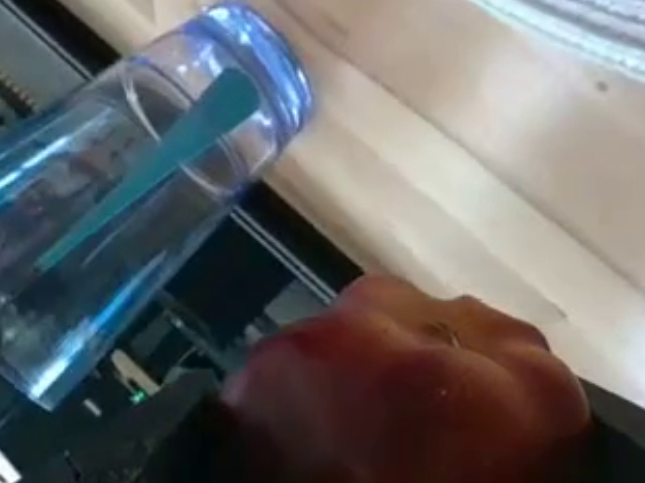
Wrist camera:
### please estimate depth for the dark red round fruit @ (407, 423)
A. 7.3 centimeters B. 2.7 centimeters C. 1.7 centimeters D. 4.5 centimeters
A

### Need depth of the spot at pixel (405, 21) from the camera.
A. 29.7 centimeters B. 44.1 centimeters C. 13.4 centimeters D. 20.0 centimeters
D

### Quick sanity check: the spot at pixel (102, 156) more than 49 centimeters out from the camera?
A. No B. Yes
A

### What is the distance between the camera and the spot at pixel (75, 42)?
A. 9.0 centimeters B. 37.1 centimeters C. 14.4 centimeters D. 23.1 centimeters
B

